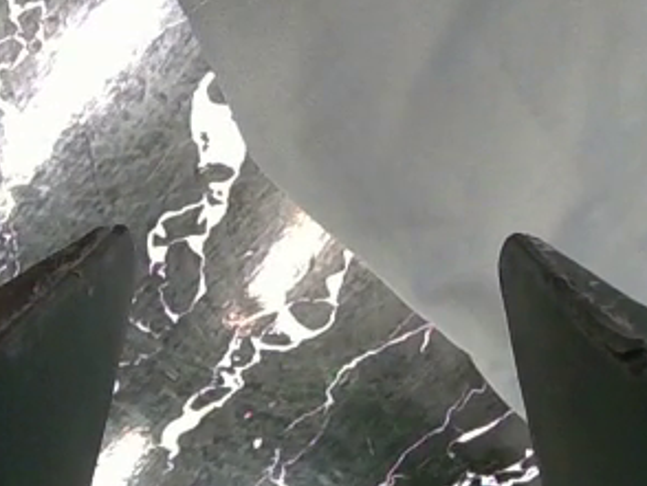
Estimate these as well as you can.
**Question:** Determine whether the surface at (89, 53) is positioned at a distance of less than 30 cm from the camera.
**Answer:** Yes

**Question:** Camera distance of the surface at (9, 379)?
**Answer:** 9.4 cm

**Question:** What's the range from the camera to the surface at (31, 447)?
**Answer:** 10.2 cm

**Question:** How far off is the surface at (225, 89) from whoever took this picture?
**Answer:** 24.1 cm

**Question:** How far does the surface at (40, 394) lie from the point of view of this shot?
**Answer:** 10.5 cm

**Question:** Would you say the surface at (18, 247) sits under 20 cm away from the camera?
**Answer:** No

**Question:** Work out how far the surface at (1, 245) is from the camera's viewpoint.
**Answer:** 25.0 cm

